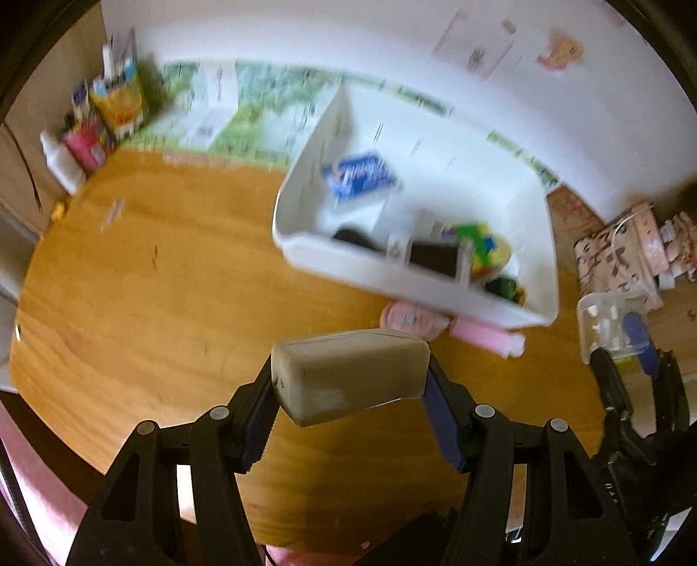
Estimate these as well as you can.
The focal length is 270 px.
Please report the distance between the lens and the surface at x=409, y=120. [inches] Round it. 12 inches
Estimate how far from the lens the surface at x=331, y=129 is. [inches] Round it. 12 inches
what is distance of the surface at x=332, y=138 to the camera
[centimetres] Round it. 32 centimetres
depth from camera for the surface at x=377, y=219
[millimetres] 307 millimetres
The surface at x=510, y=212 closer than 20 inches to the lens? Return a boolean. True
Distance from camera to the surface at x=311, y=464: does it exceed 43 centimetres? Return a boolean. False
